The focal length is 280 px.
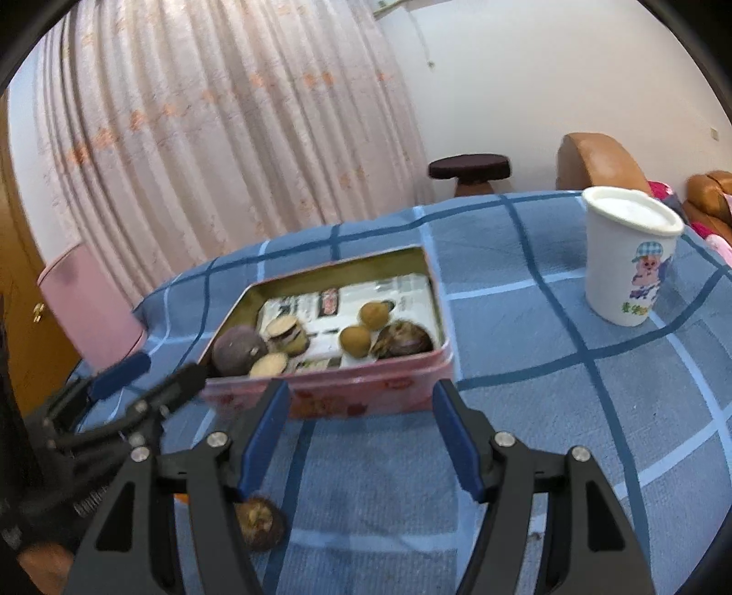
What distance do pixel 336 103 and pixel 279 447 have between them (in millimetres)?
1855

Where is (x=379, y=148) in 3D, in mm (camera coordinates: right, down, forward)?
(164, -1205, 1787)

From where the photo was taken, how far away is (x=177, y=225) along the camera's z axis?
0.903 m

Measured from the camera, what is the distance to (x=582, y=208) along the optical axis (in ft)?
0.762

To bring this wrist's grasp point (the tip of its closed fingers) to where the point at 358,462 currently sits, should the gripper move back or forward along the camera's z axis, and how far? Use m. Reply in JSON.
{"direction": "forward", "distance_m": 0.027}

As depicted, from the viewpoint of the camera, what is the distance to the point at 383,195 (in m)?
1.908

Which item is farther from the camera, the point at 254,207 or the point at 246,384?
the point at 254,207

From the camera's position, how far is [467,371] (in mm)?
187

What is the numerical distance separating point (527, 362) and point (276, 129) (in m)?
1.398

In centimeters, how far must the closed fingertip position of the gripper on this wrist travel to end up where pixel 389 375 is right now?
3.2

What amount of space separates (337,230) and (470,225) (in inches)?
6.20

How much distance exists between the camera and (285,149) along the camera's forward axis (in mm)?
1167

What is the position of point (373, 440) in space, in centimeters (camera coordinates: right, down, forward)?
(1.0, 8.1, 16.6)

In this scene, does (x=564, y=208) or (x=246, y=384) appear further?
(x=564, y=208)

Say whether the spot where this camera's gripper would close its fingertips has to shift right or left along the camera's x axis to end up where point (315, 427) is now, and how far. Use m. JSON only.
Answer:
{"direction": "left", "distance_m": 0.031}

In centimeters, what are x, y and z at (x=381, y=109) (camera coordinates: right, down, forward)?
(17.7, -151.1, 167.3)

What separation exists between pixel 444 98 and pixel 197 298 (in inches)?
95.23

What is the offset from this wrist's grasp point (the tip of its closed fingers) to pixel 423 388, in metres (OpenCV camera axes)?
(0.038, 0.008, 0.030)

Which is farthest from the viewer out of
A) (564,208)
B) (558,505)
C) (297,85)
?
(297,85)

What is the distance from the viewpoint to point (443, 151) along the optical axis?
208.3 cm

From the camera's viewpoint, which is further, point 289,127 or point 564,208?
point 289,127

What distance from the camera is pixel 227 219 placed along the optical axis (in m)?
1.125

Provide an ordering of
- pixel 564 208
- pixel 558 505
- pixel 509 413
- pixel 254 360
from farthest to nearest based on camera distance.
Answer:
1. pixel 564 208
2. pixel 254 360
3. pixel 509 413
4. pixel 558 505

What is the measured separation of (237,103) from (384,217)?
4.005ft

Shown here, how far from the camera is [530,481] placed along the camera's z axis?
54 mm

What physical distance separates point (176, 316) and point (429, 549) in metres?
0.451

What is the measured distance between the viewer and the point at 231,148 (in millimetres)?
1007
